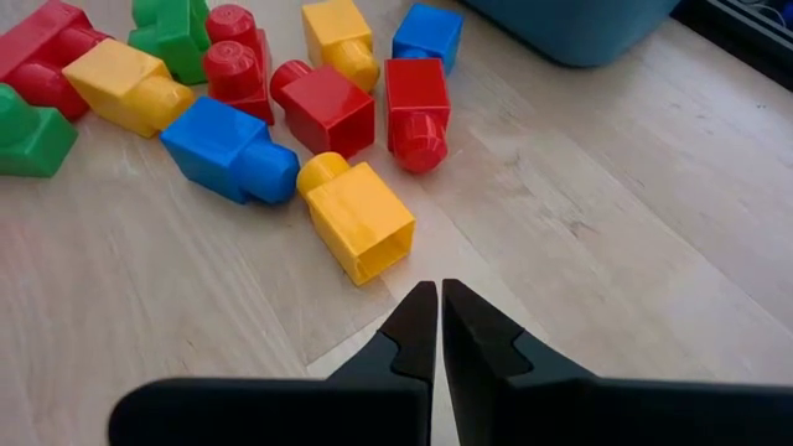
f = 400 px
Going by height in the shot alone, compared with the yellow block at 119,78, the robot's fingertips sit lower.
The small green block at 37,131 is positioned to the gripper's left.
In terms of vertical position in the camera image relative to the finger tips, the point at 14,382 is further down.
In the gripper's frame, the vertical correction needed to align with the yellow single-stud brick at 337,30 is 3.1 inches up.
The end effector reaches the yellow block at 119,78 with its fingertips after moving 6.0 inches left, 2.2 inches up and 4.6 inches forward.
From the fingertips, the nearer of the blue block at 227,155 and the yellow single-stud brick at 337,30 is the blue block.
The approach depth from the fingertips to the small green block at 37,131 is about 4.0 inches.
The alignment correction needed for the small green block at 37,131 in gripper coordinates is 7.4 inches left and 1.2 inches up.
